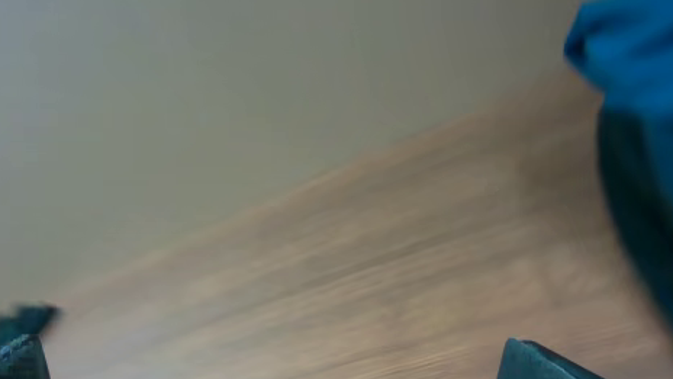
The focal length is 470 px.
Weighing the spot at [366, 2] against the spot at [135, 193] for camera distance, the nearer is the spot at [366, 2].
The spot at [511, 60] sits 57.6 centimetres from the camera.
The spot at [6, 301] is at a depth of 75.1 centimetres.
Between the spot at [553, 50] and the spot at [624, 150], the greater distance from the camera belongs to the spot at [553, 50].
Measured from the camera, the spot at [337, 352] is 36.2 centimetres away.
